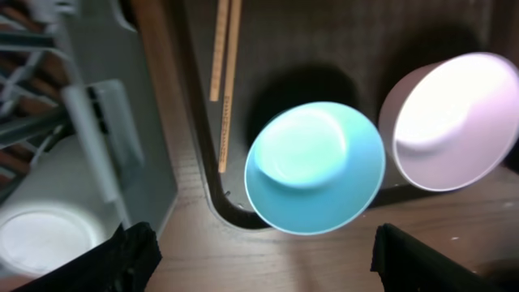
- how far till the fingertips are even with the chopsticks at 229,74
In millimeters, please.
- Approx. 156 mm.
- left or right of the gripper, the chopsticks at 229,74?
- Left for the chopsticks at 229,74.
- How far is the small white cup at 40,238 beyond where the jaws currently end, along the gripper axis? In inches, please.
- Looks like 1.5 in.
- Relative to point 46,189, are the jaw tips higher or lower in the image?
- The jaw tips are lower in the image.
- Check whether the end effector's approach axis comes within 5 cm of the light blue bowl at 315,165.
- no
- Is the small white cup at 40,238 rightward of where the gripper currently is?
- no
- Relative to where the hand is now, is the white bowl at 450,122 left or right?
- Right, I think.
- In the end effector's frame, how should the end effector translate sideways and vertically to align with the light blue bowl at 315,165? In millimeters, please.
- Aligning the claw with the light blue bowl at 315,165 in the gripper's own frame takes 54 mm to the right and 62 mm down.
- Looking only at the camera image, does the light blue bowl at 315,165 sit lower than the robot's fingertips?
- No.
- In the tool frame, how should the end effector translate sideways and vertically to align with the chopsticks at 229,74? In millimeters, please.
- The in-plane displacement from the gripper axis to the chopsticks at 229,74 amounts to 26 mm to the left and 29 mm up.
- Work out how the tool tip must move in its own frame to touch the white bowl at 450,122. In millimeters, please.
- Measured from the fingertips in the gripper frame, the white bowl at 450,122 lies 193 mm to the right, 22 mm down and 179 mm forward.
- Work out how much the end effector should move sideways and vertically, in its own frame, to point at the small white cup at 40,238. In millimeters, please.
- Shift 123 mm to the left and 38 mm down.
